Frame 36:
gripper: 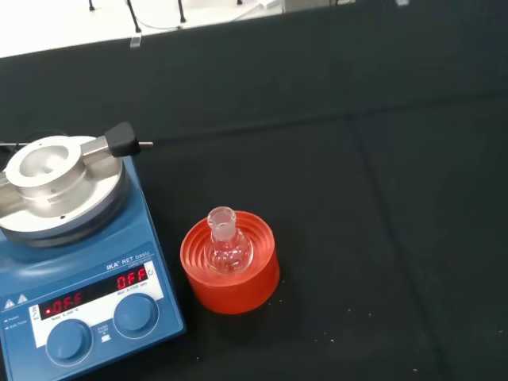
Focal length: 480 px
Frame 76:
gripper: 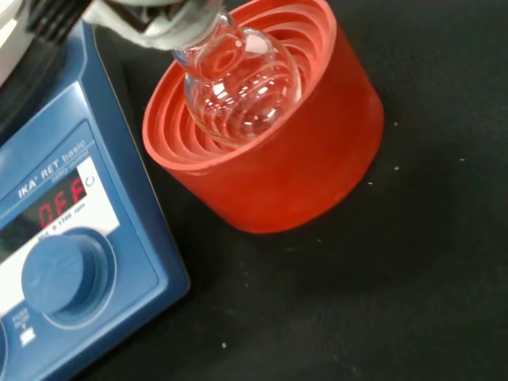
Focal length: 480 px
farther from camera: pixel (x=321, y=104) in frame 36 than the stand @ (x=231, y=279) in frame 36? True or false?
true
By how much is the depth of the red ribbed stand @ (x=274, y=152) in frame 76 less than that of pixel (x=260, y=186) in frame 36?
0.429 m
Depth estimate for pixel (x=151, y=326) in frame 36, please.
approx. 0.445 m
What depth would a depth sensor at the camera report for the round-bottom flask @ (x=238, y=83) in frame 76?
approx. 0.187 m
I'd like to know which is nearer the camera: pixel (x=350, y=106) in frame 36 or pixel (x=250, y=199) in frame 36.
pixel (x=250, y=199) in frame 36
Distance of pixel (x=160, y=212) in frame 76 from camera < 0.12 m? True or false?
false
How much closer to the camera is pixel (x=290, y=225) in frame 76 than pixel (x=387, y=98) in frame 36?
0.493 m
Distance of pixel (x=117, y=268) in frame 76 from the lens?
approx. 0.196 m
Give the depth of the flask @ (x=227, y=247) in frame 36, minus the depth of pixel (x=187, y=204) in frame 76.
0.212 m
